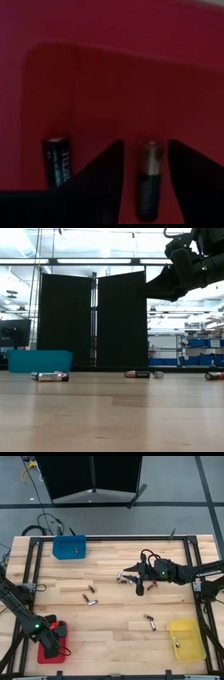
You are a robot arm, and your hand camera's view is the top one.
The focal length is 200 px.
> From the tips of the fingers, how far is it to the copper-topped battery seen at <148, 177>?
Something like 20mm.
